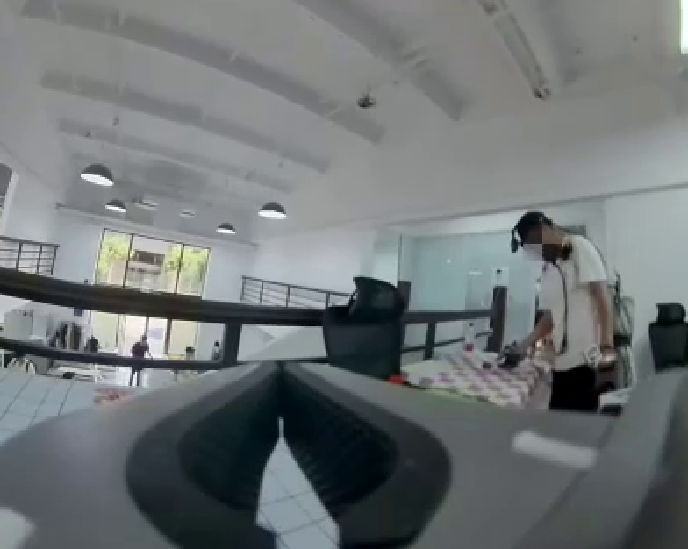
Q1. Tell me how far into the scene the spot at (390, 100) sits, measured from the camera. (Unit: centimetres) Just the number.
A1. 322.1

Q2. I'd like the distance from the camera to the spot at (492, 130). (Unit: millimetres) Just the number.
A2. 3080

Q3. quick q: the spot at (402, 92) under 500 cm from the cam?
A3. yes

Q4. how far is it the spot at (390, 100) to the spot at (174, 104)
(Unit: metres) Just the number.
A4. 3.269

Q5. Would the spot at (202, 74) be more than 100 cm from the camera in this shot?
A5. yes

